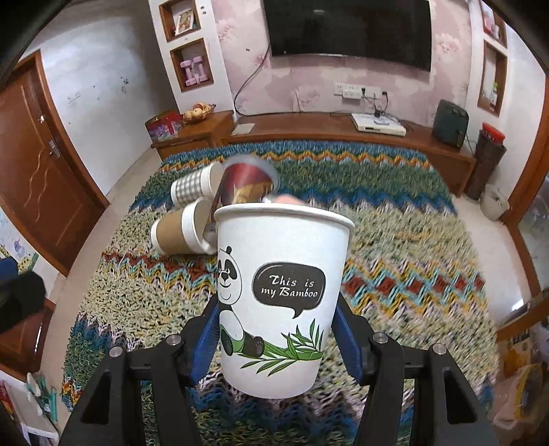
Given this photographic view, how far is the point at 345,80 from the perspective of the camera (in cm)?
106.3

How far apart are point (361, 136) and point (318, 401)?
1.238 meters

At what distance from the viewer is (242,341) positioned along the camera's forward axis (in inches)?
3.13

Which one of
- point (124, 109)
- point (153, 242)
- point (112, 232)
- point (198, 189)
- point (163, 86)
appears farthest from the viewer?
point (163, 86)

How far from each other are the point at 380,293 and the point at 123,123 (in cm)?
265.5

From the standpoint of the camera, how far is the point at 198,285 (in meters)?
0.253

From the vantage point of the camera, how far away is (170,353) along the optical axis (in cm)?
6.5

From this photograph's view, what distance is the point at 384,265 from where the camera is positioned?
236 mm

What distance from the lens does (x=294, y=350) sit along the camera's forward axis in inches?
3.12

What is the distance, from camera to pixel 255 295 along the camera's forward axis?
7.7cm

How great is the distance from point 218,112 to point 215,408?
162.0 centimetres

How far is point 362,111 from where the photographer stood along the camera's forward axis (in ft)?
4.019

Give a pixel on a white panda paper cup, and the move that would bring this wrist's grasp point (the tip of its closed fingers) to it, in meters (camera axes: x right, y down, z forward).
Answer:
(281,295), offset (0.000, -0.017, -0.053)

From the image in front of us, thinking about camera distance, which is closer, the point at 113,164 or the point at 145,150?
the point at 113,164

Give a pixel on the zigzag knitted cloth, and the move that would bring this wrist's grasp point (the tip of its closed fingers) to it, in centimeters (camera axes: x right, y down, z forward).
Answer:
(395, 261), offset (14.6, -1.3, 10.7)

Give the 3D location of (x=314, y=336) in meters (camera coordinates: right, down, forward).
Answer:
(0.016, 0.040, 0.083)

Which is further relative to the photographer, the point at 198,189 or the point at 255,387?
the point at 198,189

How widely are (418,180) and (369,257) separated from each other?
0.213 m

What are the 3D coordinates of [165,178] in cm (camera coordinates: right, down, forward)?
(-26.0, -14.8, 42.5)
